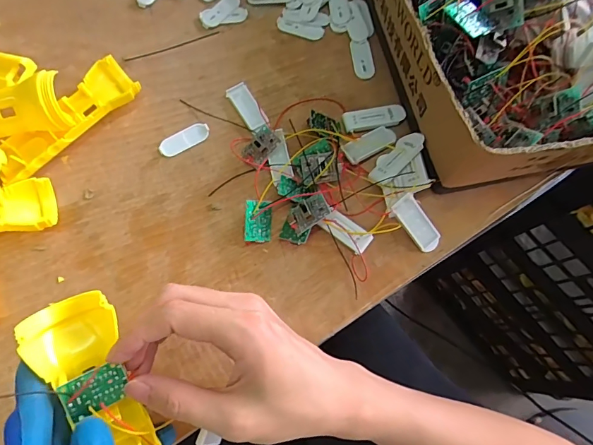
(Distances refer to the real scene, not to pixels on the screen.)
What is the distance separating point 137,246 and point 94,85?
0.546ft

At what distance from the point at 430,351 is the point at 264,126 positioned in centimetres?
86.3

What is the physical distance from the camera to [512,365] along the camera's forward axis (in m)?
1.01

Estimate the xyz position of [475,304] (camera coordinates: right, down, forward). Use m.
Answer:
(0.413, 0.190, 0.993)

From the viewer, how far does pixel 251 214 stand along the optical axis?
349 millimetres

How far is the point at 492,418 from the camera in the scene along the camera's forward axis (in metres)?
0.34

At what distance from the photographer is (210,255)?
13.82 inches

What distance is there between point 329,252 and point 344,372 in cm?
11.2

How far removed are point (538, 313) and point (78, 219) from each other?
0.82m

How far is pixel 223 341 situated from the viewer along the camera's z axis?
0.22m

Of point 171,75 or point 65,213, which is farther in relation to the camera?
point 171,75

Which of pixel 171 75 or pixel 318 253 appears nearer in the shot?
pixel 318 253

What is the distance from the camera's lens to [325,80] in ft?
1.36

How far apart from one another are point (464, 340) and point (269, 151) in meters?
0.94

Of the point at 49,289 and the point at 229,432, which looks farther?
the point at 49,289

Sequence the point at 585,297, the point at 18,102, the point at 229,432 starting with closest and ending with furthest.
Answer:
the point at 229,432, the point at 18,102, the point at 585,297

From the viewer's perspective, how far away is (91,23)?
1.364 ft

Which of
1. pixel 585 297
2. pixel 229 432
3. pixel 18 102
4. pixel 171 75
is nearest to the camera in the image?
pixel 229 432

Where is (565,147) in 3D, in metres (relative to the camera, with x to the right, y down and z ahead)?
(0.185, -0.052, 0.302)

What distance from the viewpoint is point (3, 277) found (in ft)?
1.08

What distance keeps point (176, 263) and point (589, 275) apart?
1.986 feet

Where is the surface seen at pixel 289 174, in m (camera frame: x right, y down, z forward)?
(-0.008, -0.044, 0.373)

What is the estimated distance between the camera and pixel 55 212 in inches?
13.81
